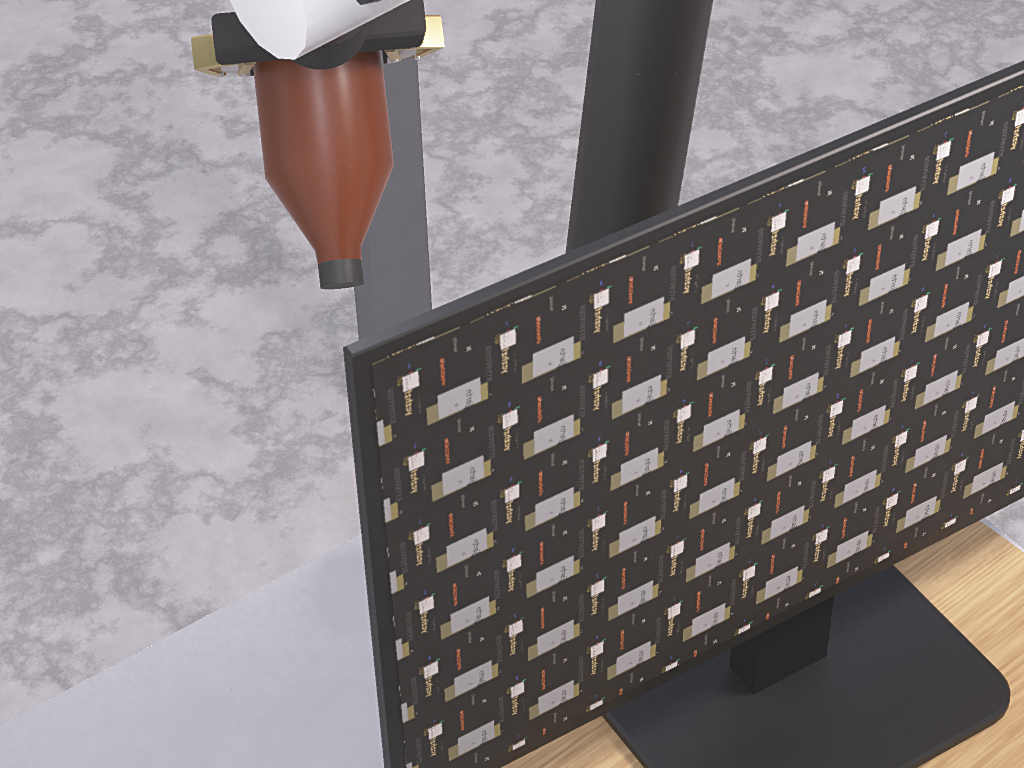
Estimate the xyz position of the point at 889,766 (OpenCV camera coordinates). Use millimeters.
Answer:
(221, 223, 1283)

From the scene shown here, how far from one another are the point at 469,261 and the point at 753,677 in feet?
5.661

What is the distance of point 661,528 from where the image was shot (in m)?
1.144

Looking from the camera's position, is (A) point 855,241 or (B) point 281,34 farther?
(B) point 281,34

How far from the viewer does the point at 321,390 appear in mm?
2815

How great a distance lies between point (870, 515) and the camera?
125.1 centimetres

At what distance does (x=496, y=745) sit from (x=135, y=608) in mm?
1441

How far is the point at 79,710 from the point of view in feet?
4.387

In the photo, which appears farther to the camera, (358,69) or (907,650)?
(358,69)

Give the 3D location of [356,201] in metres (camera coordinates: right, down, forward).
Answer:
(-0.104, -0.122, 1.468)

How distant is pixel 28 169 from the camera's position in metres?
3.157

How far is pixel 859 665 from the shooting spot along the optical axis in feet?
4.387

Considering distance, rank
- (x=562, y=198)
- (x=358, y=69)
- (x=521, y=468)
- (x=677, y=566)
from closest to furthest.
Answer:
(x=521, y=468) → (x=677, y=566) → (x=358, y=69) → (x=562, y=198)

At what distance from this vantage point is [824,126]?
10.483 feet

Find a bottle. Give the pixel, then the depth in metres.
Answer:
(327, 154), 1.451 metres

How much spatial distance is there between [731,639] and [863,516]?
103 mm

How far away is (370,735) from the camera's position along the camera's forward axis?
131.9 centimetres

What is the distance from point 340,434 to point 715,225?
5.809 feet
